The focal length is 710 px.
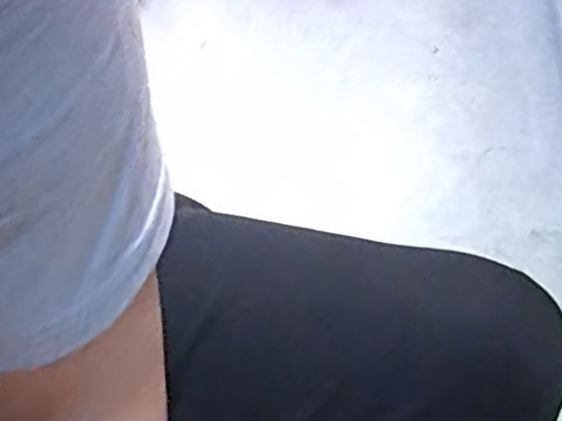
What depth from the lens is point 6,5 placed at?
168 millimetres

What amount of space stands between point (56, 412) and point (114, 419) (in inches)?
0.83

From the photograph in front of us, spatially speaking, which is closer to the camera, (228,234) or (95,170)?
(95,170)

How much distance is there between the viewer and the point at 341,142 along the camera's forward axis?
1646 mm

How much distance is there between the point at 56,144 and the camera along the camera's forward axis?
0.672ft

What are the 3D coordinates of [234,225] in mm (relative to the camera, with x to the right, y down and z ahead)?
(-32, 9, 505)

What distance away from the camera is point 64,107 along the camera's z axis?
199 mm

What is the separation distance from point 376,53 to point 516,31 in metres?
0.345

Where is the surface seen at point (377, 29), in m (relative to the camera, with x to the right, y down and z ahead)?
(0.252, -0.474, 1.795)

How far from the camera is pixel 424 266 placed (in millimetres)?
491

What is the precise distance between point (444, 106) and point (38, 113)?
142.4 cm

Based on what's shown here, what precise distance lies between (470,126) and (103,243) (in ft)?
4.349

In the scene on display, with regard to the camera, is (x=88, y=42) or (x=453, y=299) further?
(x=453, y=299)

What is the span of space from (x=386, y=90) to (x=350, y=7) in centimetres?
42.9

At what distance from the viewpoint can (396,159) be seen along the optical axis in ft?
5.089

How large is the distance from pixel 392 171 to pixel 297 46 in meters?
0.396

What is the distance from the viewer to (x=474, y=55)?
159.1cm

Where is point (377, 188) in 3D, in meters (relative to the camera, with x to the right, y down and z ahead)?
(0.216, -0.051, 1.564)

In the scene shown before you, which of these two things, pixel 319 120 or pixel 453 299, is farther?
pixel 319 120

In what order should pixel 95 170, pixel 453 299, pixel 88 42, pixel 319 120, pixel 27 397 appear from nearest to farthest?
pixel 88 42 → pixel 95 170 → pixel 27 397 → pixel 453 299 → pixel 319 120

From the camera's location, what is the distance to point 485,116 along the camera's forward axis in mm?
1467

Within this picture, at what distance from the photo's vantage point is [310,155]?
1.681 meters

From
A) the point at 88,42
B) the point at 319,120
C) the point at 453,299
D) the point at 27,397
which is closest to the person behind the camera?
the point at 88,42
